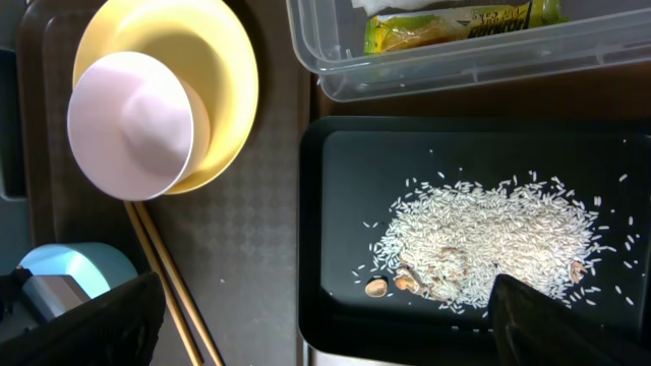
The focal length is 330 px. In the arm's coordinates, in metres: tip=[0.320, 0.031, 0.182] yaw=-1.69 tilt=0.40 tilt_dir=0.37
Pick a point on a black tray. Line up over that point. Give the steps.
Black tray: at (364, 153)
Going straight down, the gripper lands at: (367, 206)
Offset right in the picture ≈ -0.003 m
Offset up in the picture ≈ 0.046 m
Picture right, in the arm's axes = (cos(yaw), sin(yaw)) = (cos(-1.69), sin(-1.69)) = (-0.119, -0.993)
Picture up, in the arm's axes = (-sin(yaw), cos(yaw)) = (0.993, -0.119)
Move = offset right × picture right + offset up × picture up = -0.003 × (-0.119, -0.993) + 0.046 × (0.993, -0.119) = (0.046, -0.002) m
Target = tip + move = (0.320, 0.031) + (0.046, -0.002) = (0.366, 0.029) m
Distance to move = √(0.046² + (-0.002)²) = 0.046 m
Lined up to begin with (within 0.02 m)? 0.046 ≥ 0.02, so no
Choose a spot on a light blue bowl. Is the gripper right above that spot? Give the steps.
Light blue bowl: at (94, 262)
Going straight down, the gripper lands at: (367, 206)
Offset right in the picture ≈ -0.236 m
Offset up in the picture ≈ -0.052 m
Picture right, in the arm's axes = (cos(yaw), sin(yaw)) = (cos(-1.69), sin(-1.69)) = (-0.119, -0.993)
Picture up, in the arm's axes = (-sin(yaw), cos(yaw)) = (0.993, -0.119)
Move = offset right × picture right + offset up × picture up = -0.236 × (-0.119, -0.993) + (-0.052) × (0.993, -0.119) = (-0.024, 0.241) m
Target = tip + move = (0.320, 0.031) + (-0.024, 0.241) = (0.296, 0.272) m
Distance to move = √((-0.024)² + 0.241²) = 0.242 m
Lined up (within 0.02 m)? 0.242 ≥ 0.02, so no
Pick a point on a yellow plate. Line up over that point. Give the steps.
Yellow plate: at (188, 32)
Going straight down, the gripper lands at: (367, 206)
Offset right in the picture ≈ -0.161 m
Offset up in the picture ≈ 0.154 m
Picture right, in the arm's axes = (cos(yaw), sin(yaw)) = (cos(-1.69), sin(-1.69)) = (-0.119, -0.993)
Picture up, in the arm's axes = (-sin(yaw), cos(yaw)) = (0.993, -0.119)
Move = offset right × picture right + offset up × picture up = -0.161 × (-0.119, -0.993) + 0.154 × (0.993, -0.119) = (0.172, 0.142) m
Target = tip + move = (0.320, 0.031) + (0.172, 0.142) = (0.492, 0.173) m
Distance to move = √(0.172² + 0.142²) = 0.223 m
Lined up to begin with (within 0.02 m)? 0.223 ≥ 0.02, so no
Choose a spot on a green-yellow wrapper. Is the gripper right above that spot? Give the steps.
Green-yellow wrapper: at (412, 29)
Going straight down, the gripper lands at: (367, 206)
Offset right in the picture ≈ 0.032 m
Offset up in the picture ≈ 0.135 m
Picture right, in the arm's axes = (cos(yaw), sin(yaw)) = (cos(-1.69), sin(-1.69)) = (-0.119, -0.993)
Picture up, in the arm's axes = (-sin(yaw), cos(yaw)) = (0.993, -0.119)
Move = offset right × picture right + offset up × picture up = 0.032 × (-0.119, -0.993) + 0.135 × (0.993, -0.119) = (0.130, -0.048) m
Target = tip + move = (0.320, 0.031) + (0.130, -0.048) = (0.450, -0.017) m
Distance to move = √(0.130² + (-0.048)²) = 0.139 m
Lined up (within 0.02 m)? 0.139 ≥ 0.02, so no
